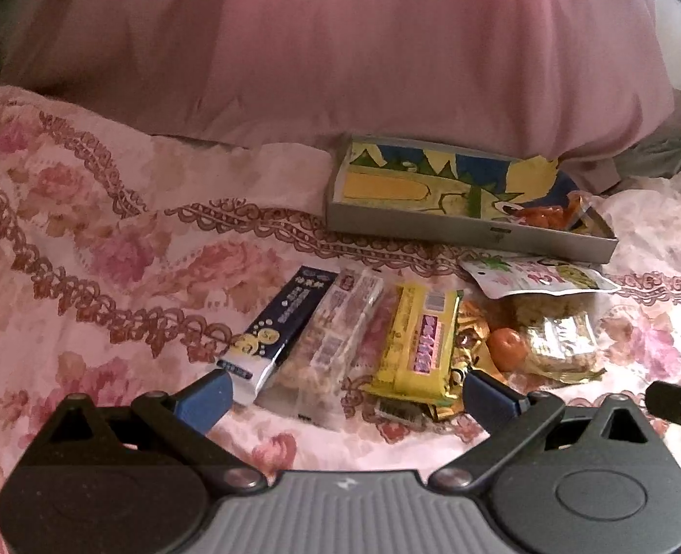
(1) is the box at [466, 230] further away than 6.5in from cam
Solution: Yes
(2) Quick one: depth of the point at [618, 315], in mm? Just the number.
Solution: 280
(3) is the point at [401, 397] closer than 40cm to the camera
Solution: Yes
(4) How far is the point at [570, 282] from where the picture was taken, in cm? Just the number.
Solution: 28.2
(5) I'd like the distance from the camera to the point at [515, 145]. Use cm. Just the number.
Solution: 53.0
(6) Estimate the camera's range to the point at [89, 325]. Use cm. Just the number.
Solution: 27.0
